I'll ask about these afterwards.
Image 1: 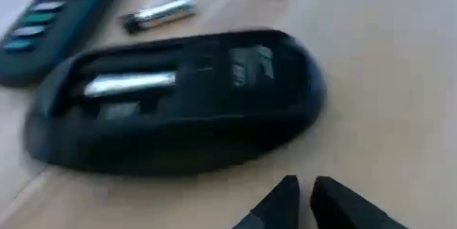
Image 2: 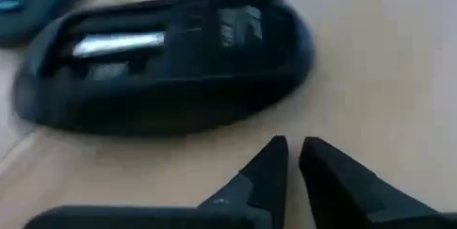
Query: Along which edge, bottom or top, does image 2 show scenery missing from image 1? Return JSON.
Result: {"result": "bottom"}
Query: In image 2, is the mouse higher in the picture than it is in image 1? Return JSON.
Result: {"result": "yes"}
